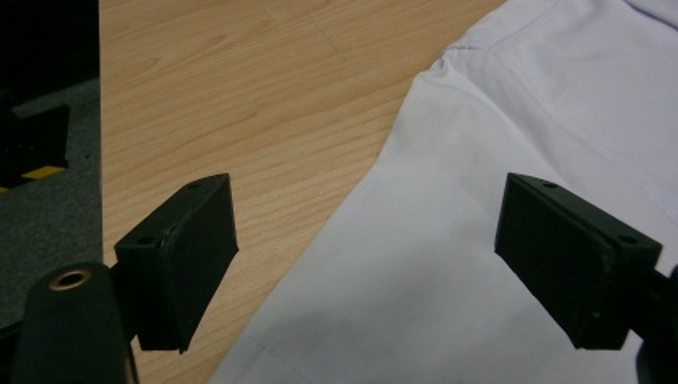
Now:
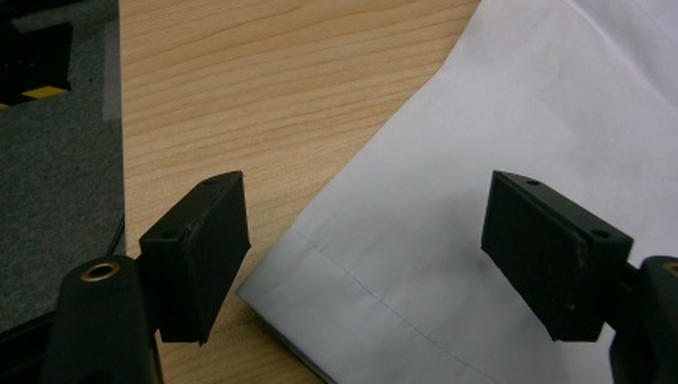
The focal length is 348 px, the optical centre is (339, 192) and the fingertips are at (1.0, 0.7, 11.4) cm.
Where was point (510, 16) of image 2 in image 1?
[433, 108]
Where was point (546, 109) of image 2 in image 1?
[465, 193]
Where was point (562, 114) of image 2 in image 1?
[478, 197]
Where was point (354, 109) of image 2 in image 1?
[302, 207]
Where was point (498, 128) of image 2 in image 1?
[427, 213]
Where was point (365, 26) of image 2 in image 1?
[311, 127]
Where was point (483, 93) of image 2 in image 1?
[413, 182]
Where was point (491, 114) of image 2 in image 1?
[421, 200]
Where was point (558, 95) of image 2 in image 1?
[475, 179]
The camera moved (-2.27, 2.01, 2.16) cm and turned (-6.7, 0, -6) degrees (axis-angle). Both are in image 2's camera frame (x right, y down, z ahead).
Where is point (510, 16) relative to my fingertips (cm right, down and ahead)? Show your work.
Same point in image 1: (433, 108)
Lens distortion: small
Without the rotation = (433, 108) rotated by (6.7, 0, 6) degrees = (447, 74)
Disparity in x = 447 − 510 = -63 px
Pixels from centre = 447 − 339 = 108 px
Depth = (focal length × move right − pixels from centre × move ahead) ÷ disparity = (348 × (-2.27) − 108 × 2.16) ÷ (-63) = (-789.96 − 233.28) ÷ (-63) = -1023.24 ÷ (-63) = 16.2 cm
Right of the camera ≈ 8.1 cm
Down from the camera ≈ -8.3 cm
From the fingertips = (right, down, depth) − fingertips = (8.1, -8.3, 16.2) − (1.0, 0.7, 11.4) = (7.1, -9.0, 4.8) cm
If I closed now, would that point be between the fingertips? no
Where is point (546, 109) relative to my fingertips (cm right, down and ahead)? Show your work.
Same point in image 1: (465, 193)
Lens distortion: small
Without the rotation = (465, 193) rotated by (6.7, 0, 6) degrees = (467, 165)
Disparity in x = 467 − 546 = -79 px
Pixels from centre = 467 − 339 = 128 px
Depth = (focal length × move right − pixels from centre × move ahead) ÷ disparity = (348 × (-2.27) − 128 × 2.16) ÷ (-79) = (-789.96 − 276.48) ÷ (-79) = -1066.44 ÷ (-79) = 13.5 cm
Right of the camera = (x − centre x) × depth ÷ focal length = (546 − 339) × 13.5 ÷ 348 = 8.0 cm
Down from the camera = (y − centre y) × depth ÷ focal length = (109 − 192) × 13.5 ÷ 348 = -3.2 cm
From the fingertips = (right, down, depth) − fingertips = (8.0, -3.2, 13.5) − (1.0, 0.7, 11.4) = (7.0, -3.9, 2.1) cm
If I closed now, would that point be between the fingertips? no
